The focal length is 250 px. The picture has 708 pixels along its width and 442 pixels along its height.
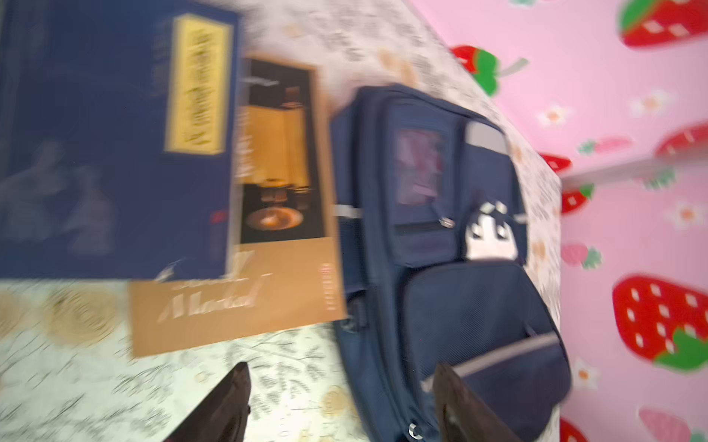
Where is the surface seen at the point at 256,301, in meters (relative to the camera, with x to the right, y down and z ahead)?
(-0.071, 0.055, 0.175)

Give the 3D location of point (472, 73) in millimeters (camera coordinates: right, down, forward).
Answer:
(233, -272, 518)

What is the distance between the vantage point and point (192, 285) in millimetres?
159

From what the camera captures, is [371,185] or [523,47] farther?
[523,47]

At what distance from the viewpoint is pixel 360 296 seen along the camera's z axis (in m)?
0.235

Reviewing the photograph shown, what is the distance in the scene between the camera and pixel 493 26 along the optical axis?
0.444 metres

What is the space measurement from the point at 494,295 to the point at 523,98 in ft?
1.451

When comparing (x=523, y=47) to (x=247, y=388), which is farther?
(x=523, y=47)

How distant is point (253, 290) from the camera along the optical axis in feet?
0.574

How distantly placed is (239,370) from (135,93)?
174 mm

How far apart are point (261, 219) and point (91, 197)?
9.6cm

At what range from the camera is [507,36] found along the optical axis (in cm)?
45.5

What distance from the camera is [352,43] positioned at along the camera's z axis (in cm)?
32.3

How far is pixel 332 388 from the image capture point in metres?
0.254

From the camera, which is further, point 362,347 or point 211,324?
point 362,347

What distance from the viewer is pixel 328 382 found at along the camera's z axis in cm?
25.3

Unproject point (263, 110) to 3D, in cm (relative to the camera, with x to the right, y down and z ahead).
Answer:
(-7.3, -8.2, 19.9)

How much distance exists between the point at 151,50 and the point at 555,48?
588 millimetres

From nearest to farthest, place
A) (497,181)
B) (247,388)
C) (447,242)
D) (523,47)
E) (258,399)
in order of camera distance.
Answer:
(247,388), (258,399), (447,242), (497,181), (523,47)

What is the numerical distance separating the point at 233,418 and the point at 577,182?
950 mm

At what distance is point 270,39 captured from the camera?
0.847 ft

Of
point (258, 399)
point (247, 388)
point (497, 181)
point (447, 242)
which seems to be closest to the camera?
point (247, 388)

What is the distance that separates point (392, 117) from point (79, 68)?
0.773ft
